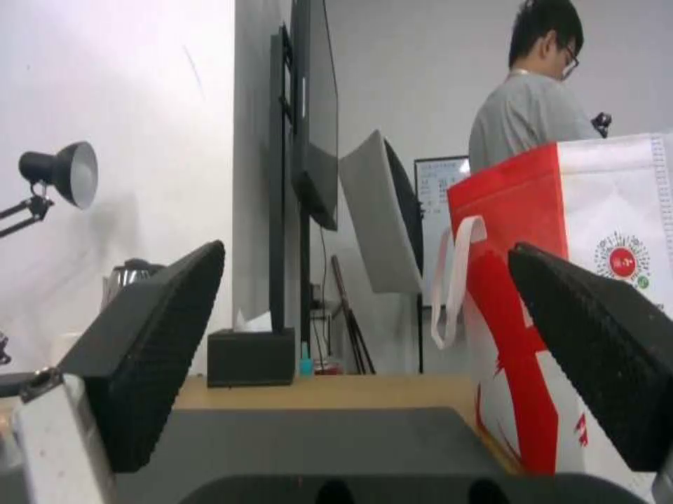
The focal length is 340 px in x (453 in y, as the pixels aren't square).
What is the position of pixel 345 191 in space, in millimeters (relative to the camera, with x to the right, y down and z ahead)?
(42, -292, 2107)

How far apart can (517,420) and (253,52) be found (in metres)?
1.084

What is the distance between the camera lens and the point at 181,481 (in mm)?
415

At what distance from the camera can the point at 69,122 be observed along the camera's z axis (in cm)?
99.8

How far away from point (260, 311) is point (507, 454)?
84.8 cm

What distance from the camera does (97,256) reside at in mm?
973

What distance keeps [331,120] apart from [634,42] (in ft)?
9.899

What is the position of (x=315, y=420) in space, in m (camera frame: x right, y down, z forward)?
(-0.042, 0.223, 0.609)

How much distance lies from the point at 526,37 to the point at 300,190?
2.941ft

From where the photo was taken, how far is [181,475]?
429 millimetres

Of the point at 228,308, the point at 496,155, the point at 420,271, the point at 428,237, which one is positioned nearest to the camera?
the point at 228,308

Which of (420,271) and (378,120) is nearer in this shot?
(420,271)

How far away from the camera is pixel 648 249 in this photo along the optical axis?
0.320m

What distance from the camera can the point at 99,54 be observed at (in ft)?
3.276

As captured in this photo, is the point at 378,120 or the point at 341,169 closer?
the point at 341,169

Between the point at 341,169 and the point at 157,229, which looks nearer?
the point at 157,229

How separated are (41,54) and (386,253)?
5.205 ft

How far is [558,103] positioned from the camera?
3.236 feet

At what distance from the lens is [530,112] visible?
3.361 ft

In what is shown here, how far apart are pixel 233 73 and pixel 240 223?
0.322 m

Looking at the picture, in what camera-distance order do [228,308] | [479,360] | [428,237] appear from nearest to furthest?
[479,360], [228,308], [428,237]

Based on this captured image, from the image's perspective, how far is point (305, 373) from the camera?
1208 millimetres

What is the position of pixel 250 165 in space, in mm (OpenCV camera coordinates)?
(-278, -211, 1075)
